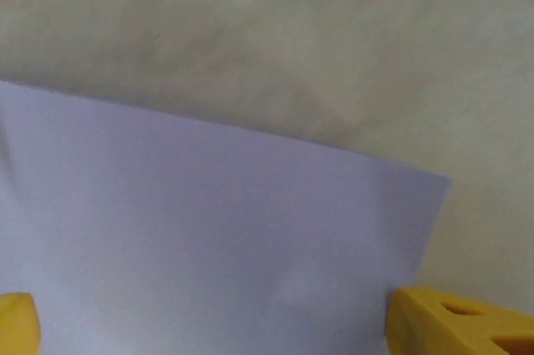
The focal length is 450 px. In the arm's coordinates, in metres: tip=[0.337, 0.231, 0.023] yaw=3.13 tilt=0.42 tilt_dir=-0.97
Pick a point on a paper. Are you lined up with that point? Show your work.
Paper: pixel (211, 268)
Going straight down, the gripper lands at: (222, 295)
Offset right in the picture: about -0.002 m
Offset up in the picture: about 0.006 m
Picture right, in the arm's axes = (cos(yaw), sin(yaw)) = (cos(3.13), sin(3.13)) = (-1.000, 0.012)
Picture up, in the arm's axes = (-sin(yaw), cos(yaw)) = (-0.012, -1.000)
Move = offset right * picture right + offset up * picture up = -0.002 * (-1.000, 0.012) + 0.006 * (-0.012, -1.000) = (0.002, -0.006) m
Target = tip + move = (0.337, 0.231) + (0.002, -0.006) = (0.339, 0.225) m
Distance to move = sqrt(0.002^2 + (-0.006)^2) = 0.006 m
Lined up (within 0.02 m)? 0.006 < 0.02, so yes
